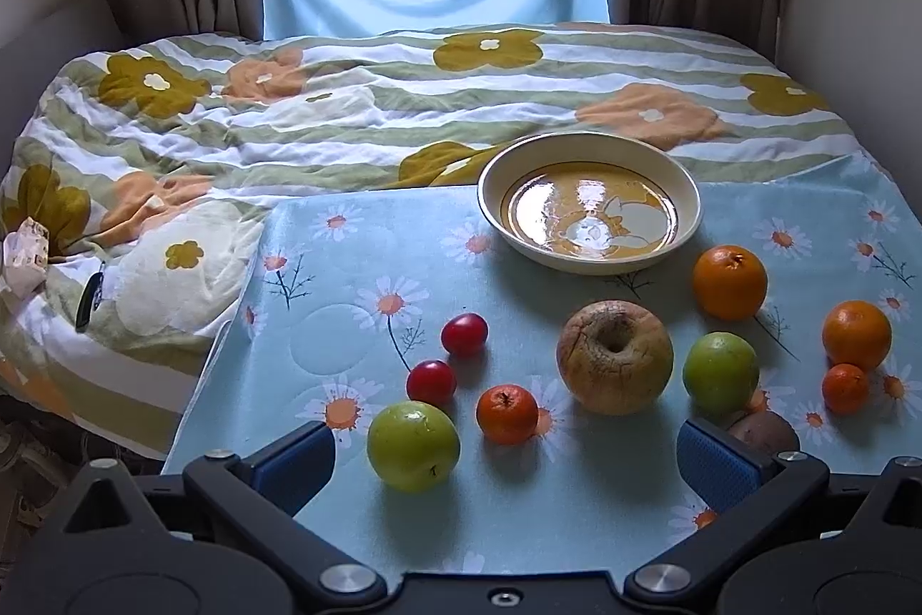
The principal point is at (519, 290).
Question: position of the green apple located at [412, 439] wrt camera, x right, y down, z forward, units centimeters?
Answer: (-5.1, 7.5, 28.7)

